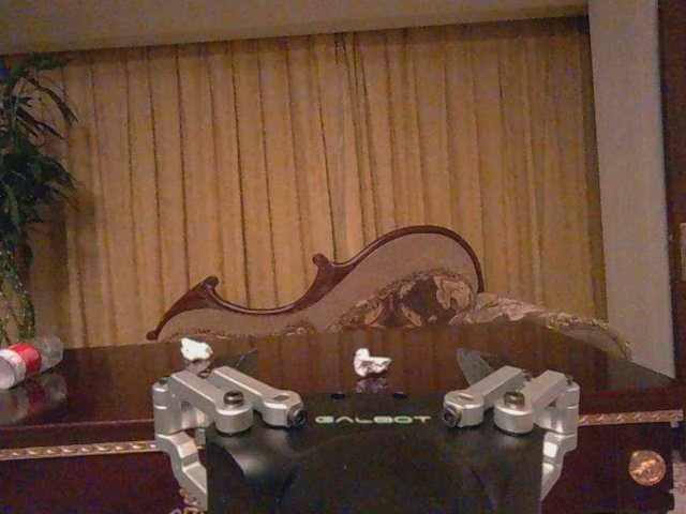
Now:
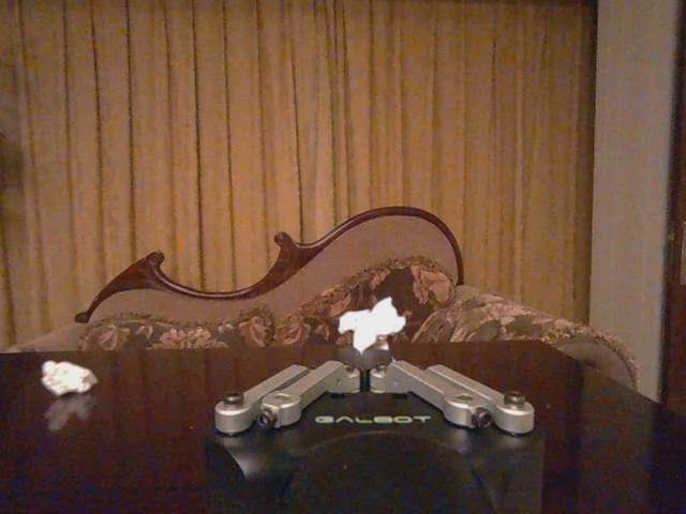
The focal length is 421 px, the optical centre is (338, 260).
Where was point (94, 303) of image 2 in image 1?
[161, 323]
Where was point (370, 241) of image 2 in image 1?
[396, 257]
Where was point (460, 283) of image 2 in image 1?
[481, 290]
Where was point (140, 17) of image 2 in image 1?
[189, 78]
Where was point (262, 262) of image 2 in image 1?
[301, 281]
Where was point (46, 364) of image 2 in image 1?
[182, 340]
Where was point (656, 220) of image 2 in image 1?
[657, 223]
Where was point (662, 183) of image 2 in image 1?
[659, 190]
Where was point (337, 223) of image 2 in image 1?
[366, 243]
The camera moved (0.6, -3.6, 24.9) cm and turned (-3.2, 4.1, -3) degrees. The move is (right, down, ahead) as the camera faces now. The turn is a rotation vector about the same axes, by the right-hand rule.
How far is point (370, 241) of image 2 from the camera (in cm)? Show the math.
In image 1: (396, 257)
Lens distortion: small
With the camera's turn undone = (396, 257) rotated by (3.2, -4.1, 3) degrees = (366, 236)
Parallax in y = 236 - 241 = -5 px, too small to triangulate
Depth ≈ 181.0 cm
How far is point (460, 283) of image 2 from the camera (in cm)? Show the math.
In image 1: (481, 290)
Lens distortion: small
With the camera's turn undone = (481, 290) rotated by (3.2, -4.1, 3) degrees = (447, 273)
Parallax in x = 447 - 460 = -13 px
Pixels from centre = 447 - 338 = 109 px
Depth = (focal length · move right - pixels from centre · move ahead) / parallax = (421 · 0.6 - 109 · 24.9) / (-13) = (252.6 - 2714.1) / (-13) = -2461.5 / (-13) = 189.3 cm
